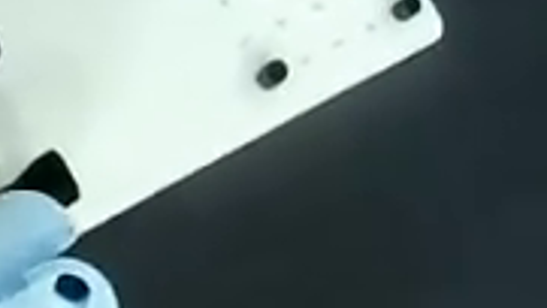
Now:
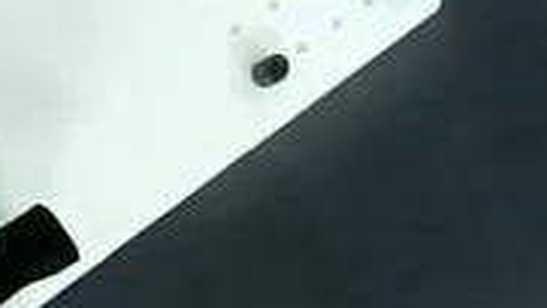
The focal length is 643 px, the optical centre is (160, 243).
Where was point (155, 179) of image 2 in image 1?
[162, 156]
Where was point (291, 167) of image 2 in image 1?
[287, 162]
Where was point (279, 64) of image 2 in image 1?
[280, 70]
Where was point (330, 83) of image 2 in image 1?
[328, 93]
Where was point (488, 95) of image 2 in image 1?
[485, 121]
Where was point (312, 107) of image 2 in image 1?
[310, 112]
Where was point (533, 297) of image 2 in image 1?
out of view
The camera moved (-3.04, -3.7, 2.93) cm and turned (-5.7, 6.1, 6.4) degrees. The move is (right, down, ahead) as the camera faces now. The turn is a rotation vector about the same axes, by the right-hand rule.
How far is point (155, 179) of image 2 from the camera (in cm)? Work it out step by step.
In image 1: (162, 156)
Lens distortion: small
Without the rotation = (162, 156) rotated by (5.7, -6.1, -6.4) degrees = (79, 93)
Disparity in y = 93 - 179 = -86 px
Pixels from centre = 93 - 243 = -150 px
Depth = (focal length * move down - pixels from centre * move ahead) / disparity = (643 * (-3.7) - (-150) * 2.93) / (-86) = (-2379.1 - (-439.5)) / (-86) = -1939.6 / (-86) = 22.6 cm
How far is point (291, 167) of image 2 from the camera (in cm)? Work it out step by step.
In image 1: (287, 162)
Lens distortion: small
Without the rotation = (287, 162) rotated by (5.7, -6.1, -6.4) degrees = (205, 88)
Disparity in x = 205 - 291 = -86 px
Pixels from centre = 205 - 160 = 45 px
Depth = (focal length * move right - pixels from centre * move ahead) / disparity = (643 * (-3.04) - 45 * 2.93) / (-86) = (-1954.72 - 131.85) / (-86) = -2086.57 / (-86) = 24.3 cm
